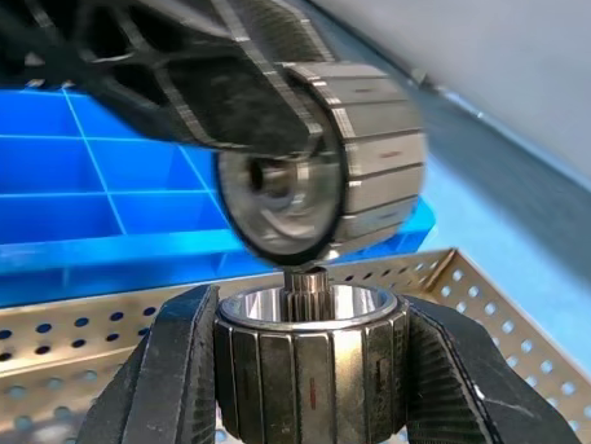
Prompt: Of the spot at (586, 321) and the metal rollers located at (311, 382), which one is farther from the camera?
Response: The spot at (586, 321).

Prompt: What's the as-the-crow-flies distance from the spot at (185, 394) to the metal rollers located at (311, 382)?
Response: 0.021 m.

Prompt: what is distance of the spot at (312, 334) to the camera
Response: 0.075 m.

